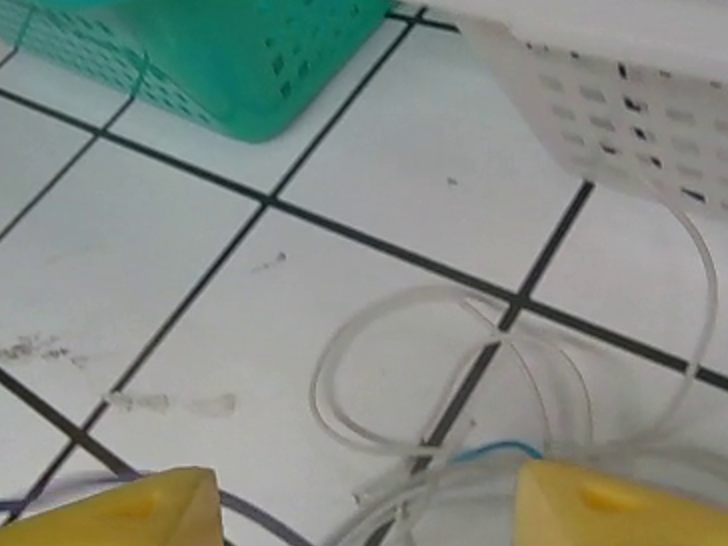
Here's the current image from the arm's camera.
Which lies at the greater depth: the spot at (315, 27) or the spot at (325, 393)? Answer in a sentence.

Of the spot at (315, 27) and the spot at (325, 393), the more distant from the viewpoint is the spot at (315, 27).

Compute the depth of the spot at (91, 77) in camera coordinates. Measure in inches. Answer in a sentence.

In camera coordinates, the spot at (91, 77) has a depth of 14 in.

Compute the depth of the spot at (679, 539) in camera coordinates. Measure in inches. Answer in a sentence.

Measured from the camera, the spot at (679, 539) is 3 in away.

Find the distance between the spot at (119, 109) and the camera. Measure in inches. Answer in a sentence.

The spot at (119, 109) sits 13 in from the camera.

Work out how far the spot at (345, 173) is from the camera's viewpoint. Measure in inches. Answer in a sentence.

From the viewpoint of this photo, the spot at (345, 173) is 11 in away.

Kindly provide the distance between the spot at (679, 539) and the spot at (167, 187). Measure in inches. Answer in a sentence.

Between the spot at (679, 539) and the spot at (167, 187), the distance is 10 in.

